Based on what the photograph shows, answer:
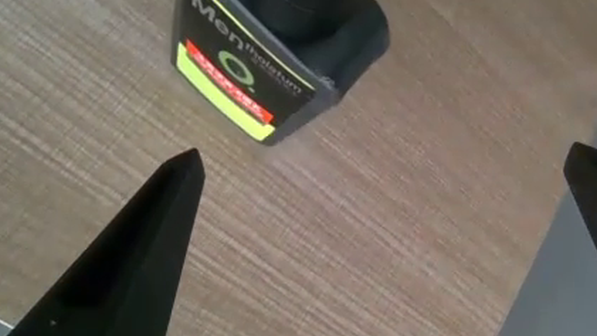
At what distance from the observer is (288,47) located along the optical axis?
0.14 metres

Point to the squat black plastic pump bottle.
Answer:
[277, 30]

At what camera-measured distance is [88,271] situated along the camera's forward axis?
0.279ft

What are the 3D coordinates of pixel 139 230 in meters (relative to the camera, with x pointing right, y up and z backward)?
(-0.032, -0.013, -0.096)

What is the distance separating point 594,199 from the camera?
0.10 m

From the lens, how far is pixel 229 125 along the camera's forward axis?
23.5 cm

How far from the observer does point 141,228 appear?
0.315 ft

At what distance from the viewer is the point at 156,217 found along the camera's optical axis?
9.8 centimetres

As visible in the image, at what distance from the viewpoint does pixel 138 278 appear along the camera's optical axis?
0.283 feet

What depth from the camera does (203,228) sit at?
22.8cm
